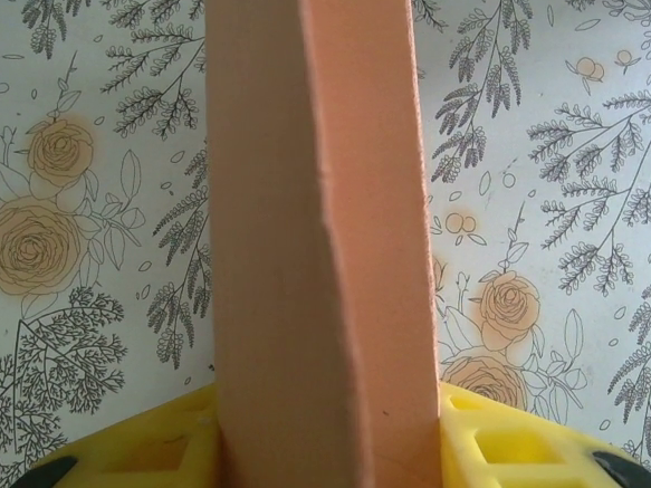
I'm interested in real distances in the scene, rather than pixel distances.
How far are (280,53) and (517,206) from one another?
15.5 centimetres

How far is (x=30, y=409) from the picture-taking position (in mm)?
166

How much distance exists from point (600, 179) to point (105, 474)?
21.6 cm

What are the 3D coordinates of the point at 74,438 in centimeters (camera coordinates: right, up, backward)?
(-9.7, -7.5, -16.6)

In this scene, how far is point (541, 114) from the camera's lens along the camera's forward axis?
198 millimetres

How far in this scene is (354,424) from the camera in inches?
2.43

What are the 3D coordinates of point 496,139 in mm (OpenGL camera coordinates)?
(77, 47, -195)

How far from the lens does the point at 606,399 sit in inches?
7.19

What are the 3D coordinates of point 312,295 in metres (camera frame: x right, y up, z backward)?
(-0.002, -0.007, -0.063)

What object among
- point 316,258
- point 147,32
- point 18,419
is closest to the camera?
point 316,258

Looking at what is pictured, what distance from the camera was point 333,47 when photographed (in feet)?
0.22

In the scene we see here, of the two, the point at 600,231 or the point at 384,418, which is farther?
the point at 600,231

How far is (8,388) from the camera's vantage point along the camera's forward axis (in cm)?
16.7

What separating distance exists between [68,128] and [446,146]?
163 mm

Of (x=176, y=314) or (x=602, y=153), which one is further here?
(x=602, y=153)

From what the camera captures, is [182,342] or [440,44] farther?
[440,44]

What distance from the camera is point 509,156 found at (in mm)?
195

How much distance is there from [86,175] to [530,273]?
193 mm

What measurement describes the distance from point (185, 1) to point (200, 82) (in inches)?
1.55

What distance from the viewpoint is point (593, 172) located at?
196 millimetres

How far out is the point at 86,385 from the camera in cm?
16.9

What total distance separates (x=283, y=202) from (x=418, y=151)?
0.94 inches

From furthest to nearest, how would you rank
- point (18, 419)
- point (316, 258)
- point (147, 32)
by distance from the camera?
point (147, 32) > point (18, 419) > point (316, 258)
